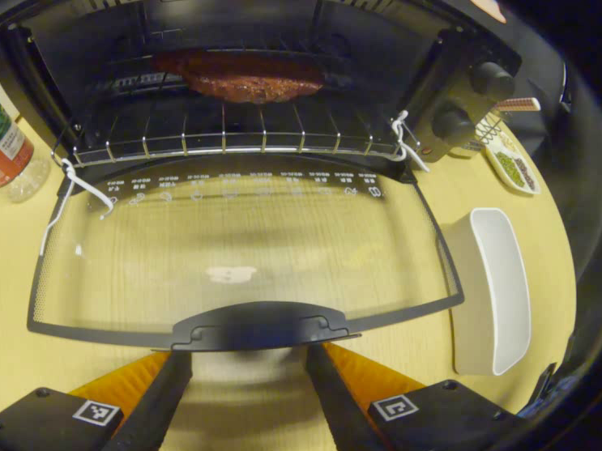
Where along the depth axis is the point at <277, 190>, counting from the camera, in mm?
Roughly 197mm.

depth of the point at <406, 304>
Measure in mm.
That's 175mm.

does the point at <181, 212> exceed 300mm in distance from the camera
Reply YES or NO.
NO

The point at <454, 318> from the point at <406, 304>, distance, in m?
Roughly 0.060m in a straight line.

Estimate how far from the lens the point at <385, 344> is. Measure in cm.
Around 16.3cm.

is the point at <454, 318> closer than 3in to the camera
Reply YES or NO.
NO

